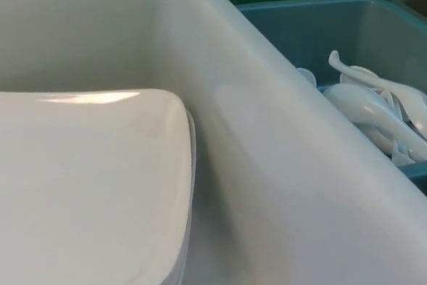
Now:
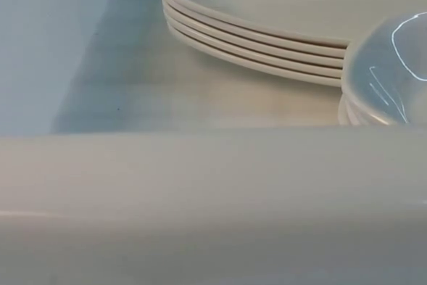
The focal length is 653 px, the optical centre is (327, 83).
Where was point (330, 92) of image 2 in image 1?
out of view
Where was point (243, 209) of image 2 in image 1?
out of view
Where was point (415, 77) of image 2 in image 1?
out of view
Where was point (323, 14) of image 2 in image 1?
out of view
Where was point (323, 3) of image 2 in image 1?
out of view
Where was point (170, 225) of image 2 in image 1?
out of view
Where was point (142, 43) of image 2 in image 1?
out of view
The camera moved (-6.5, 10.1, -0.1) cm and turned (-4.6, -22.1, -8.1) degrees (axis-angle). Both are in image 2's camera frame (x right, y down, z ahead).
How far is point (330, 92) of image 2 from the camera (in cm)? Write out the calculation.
Same point in image 1: out of view, so can't triangulate
Depth ≈ 41.1 cm
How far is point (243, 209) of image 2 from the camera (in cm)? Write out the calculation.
Same point in image 1: out of view, so can't triangulate
Depth ≈ 12.7 cm
